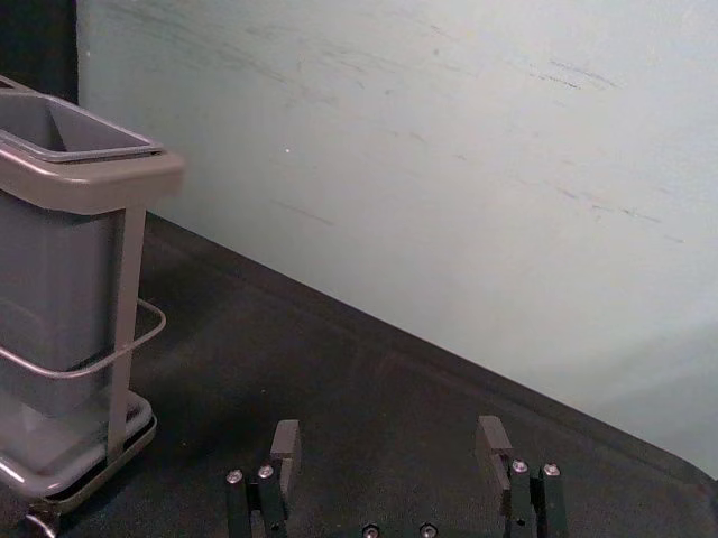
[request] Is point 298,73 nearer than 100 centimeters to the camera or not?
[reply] yes
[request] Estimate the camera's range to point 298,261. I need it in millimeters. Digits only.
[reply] 793
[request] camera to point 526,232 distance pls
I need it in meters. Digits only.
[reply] 0.656
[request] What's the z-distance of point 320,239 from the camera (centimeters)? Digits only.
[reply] 76.4
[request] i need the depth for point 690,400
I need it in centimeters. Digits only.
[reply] 66.5
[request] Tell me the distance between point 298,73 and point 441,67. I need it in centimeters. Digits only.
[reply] 21.8
